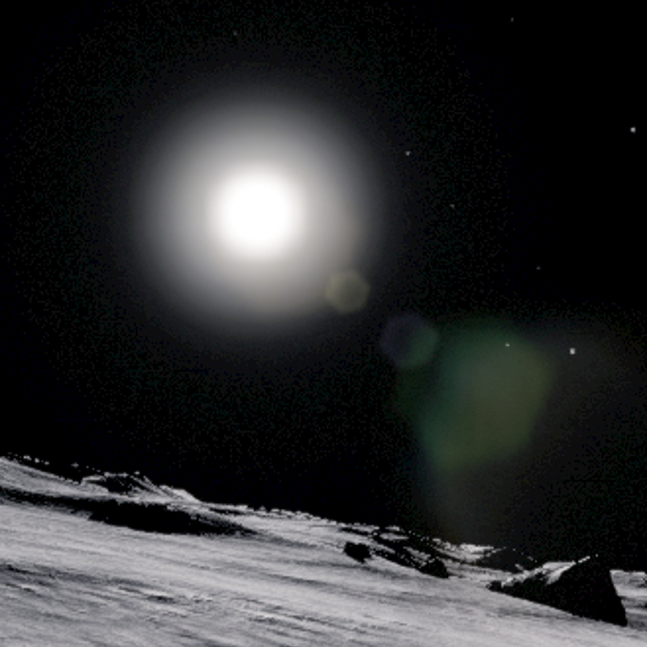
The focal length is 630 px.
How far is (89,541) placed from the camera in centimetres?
3456

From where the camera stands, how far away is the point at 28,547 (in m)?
26.5

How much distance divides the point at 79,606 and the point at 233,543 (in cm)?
4230

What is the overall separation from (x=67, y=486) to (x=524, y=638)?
63285mm

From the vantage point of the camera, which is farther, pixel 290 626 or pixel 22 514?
pixel 22 514

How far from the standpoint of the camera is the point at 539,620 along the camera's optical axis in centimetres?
3684

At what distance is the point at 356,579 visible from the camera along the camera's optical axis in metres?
43.6

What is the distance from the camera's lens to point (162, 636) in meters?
14.0

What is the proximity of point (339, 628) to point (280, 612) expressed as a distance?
7.25ft

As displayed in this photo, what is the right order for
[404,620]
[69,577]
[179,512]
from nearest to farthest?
[69,577], [404,620], [179,512]

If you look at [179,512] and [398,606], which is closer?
[398,606]

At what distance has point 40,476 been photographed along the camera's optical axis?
7928 centimetres

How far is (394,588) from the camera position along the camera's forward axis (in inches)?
1611

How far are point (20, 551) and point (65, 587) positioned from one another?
7687 mm

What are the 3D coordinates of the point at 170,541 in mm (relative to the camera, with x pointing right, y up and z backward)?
(-10846, -16104, -47150)

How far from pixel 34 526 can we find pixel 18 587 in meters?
23.8

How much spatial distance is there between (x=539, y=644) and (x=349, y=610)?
7965mm

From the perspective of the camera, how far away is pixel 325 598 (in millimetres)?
27482

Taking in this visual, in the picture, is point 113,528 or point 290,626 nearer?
point 290,626

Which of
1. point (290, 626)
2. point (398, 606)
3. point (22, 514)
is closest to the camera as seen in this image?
point (290, 626)

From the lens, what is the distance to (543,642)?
26.0 metres

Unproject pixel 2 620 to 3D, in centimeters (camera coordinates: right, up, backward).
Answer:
(-616, -585, -1294)

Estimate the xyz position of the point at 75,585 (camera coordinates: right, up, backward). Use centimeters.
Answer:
(-704, -766, -1900)
